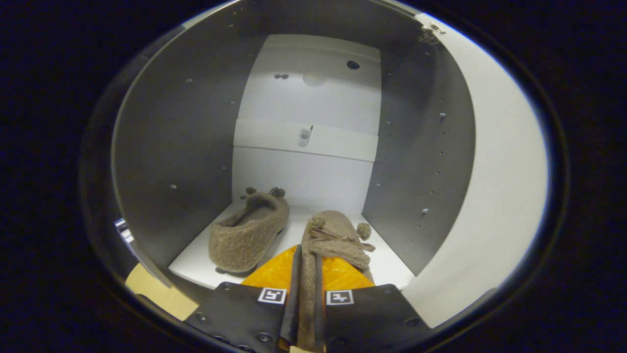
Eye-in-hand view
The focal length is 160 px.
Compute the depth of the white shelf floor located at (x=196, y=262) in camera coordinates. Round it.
14 centimeters, roughly.
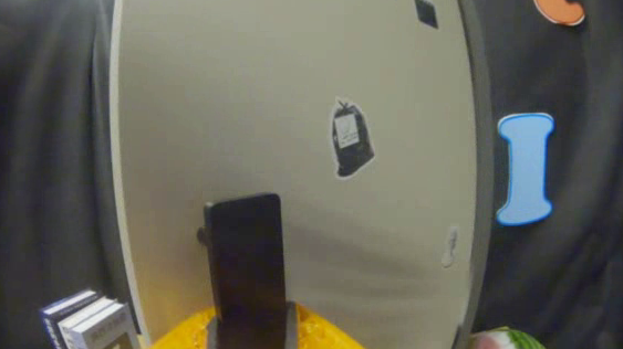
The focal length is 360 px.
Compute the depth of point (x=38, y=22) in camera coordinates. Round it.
72 centimeters, roughly.
